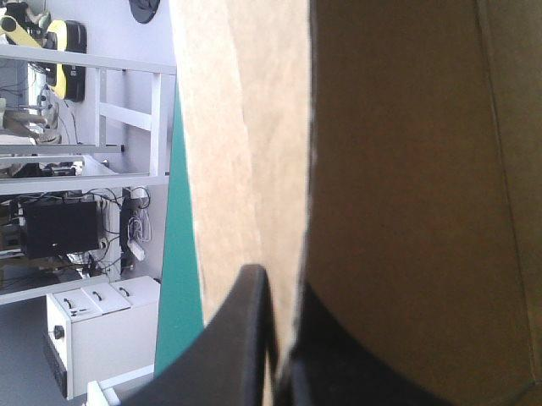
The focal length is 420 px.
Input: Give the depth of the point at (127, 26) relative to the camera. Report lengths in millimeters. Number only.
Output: 1812
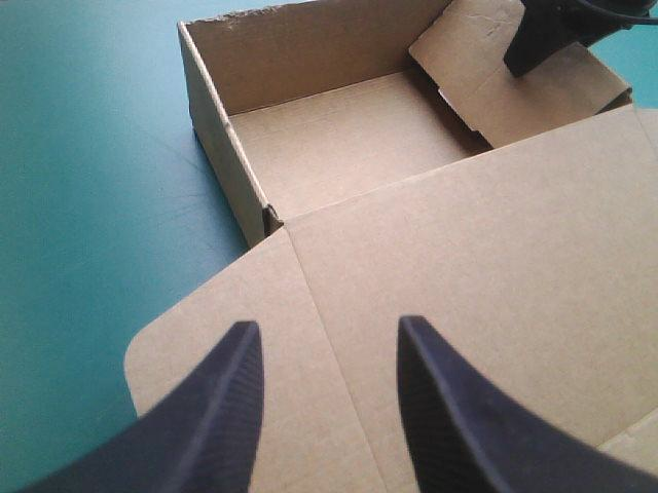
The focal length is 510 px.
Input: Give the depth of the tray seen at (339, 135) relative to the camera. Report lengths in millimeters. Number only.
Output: 455
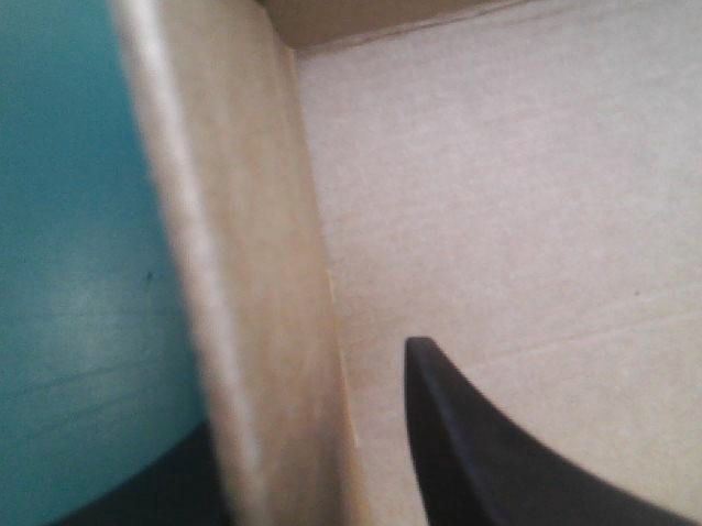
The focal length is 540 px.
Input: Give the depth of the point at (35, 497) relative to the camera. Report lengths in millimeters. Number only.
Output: 171
